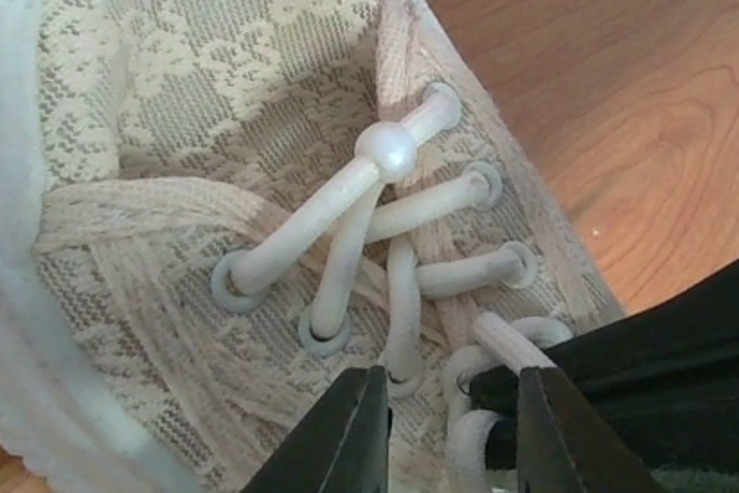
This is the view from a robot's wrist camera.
Work out how far the shoe is from the camera's viewpoint.
a) 0.29 m b) 0.09 m c) 0.16 m
b)
Is the shoe on the left or right of the gripper as seen in the photo?
a) left b) right
a)
What is the vertical displacement of the shoe from the gripper axis in the tool frame?
a) up 0.03 m b) down 0.03 m
a)
